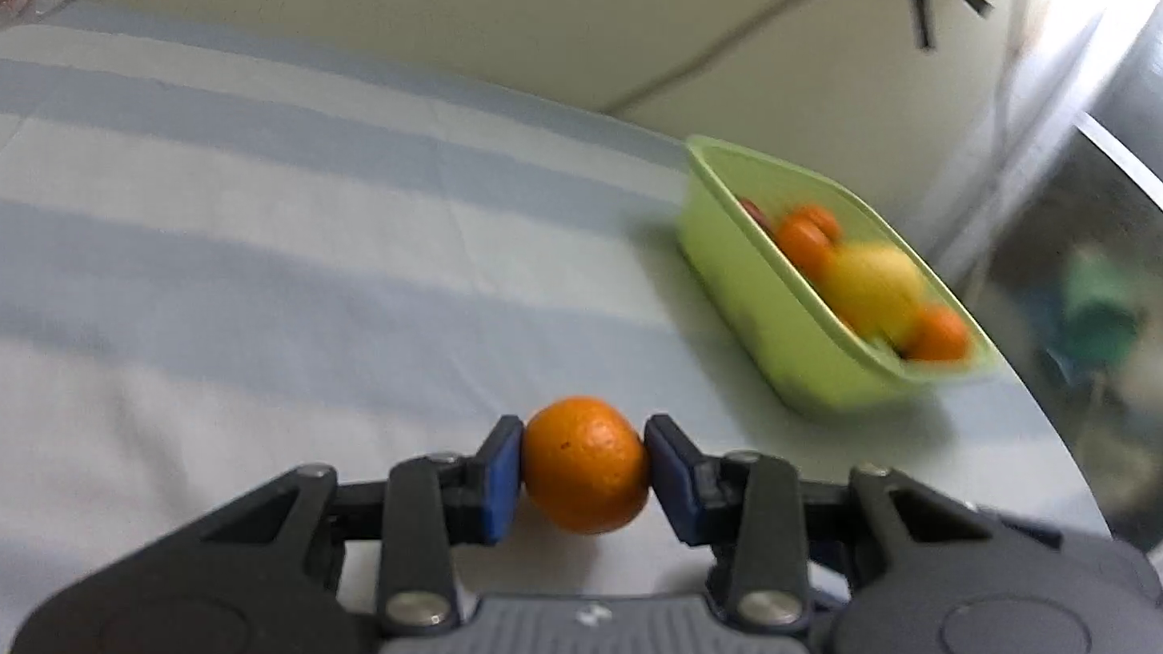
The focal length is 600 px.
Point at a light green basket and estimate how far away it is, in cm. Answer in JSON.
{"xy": [808, 354], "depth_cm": 23.6}
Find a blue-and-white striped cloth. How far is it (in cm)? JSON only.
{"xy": [220, 259], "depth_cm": 17.7}
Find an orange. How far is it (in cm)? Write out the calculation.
Pixel: (585, 462)
Endpoints: (585, 397), (585, 533)
Apparent size = 533 − 397 = 136 px
Physical size ≈ 3.3 cm
Distance = focal length × physical size / apparent size = 600 × 3.3 / 136 = 14.6 cm
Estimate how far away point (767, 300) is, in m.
0.25
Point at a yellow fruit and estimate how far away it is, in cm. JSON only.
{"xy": [869, 285], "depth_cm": 27.3}
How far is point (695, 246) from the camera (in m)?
0.31
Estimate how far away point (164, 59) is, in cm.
25.1
